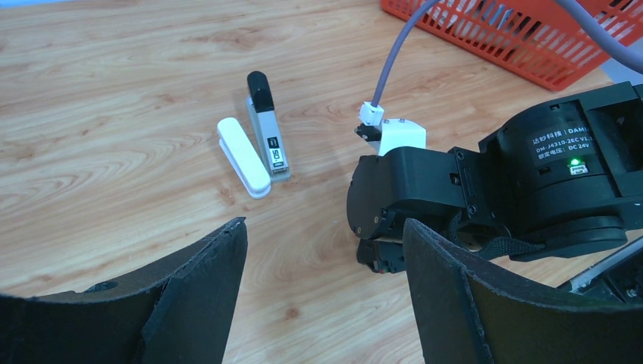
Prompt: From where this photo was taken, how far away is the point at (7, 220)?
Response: about 37.3 cm

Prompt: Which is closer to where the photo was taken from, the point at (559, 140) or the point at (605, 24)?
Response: the point at (559, 140)

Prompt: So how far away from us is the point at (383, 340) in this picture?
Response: about 37.9 cm

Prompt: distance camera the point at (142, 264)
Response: about 37.5 cm

